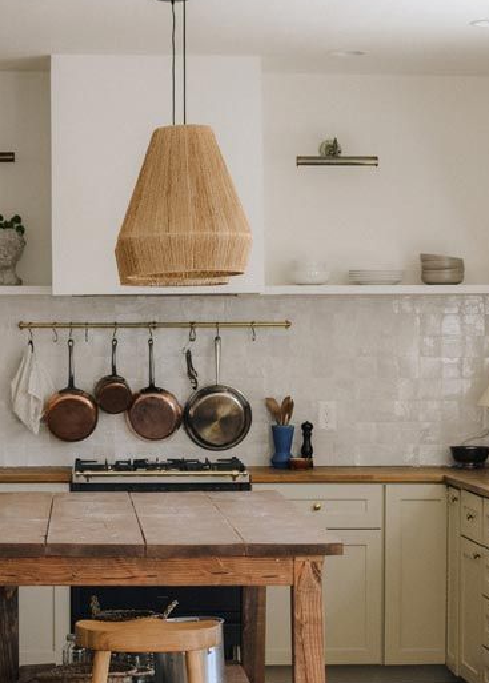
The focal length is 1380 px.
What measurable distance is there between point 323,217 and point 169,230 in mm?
2719

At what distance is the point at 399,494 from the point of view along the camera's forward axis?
20.0 feet

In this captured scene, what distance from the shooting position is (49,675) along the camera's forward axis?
14.8 feet

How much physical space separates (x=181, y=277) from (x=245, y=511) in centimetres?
85

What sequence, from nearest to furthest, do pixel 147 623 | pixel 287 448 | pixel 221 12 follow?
1. pixel 147 623
2. pixel 221 12
3. pixel 287 448

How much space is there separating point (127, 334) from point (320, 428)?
1026 mm

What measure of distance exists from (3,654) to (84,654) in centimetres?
29

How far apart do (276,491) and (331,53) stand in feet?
6.41

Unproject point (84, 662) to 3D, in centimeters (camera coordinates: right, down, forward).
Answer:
(-54, 109, 464)

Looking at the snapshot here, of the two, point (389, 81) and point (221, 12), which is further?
point (389, 81)

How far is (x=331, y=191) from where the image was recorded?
6680 mm

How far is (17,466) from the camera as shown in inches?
255

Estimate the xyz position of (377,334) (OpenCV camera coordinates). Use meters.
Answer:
(0.64, -0.03, 6.68)

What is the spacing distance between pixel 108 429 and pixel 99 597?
2.99 ft

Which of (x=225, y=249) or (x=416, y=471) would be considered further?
(x=416, y=471)

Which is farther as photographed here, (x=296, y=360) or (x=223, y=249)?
(x=296, y=360)

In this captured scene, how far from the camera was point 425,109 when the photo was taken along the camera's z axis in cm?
674

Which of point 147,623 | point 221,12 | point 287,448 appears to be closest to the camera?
point 147,623

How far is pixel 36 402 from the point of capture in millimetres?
6420

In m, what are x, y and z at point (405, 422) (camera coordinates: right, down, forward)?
(0.78, 0.39, 6.66)

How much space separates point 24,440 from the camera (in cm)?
650

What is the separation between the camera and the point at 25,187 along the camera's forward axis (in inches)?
259

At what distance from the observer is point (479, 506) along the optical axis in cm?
564
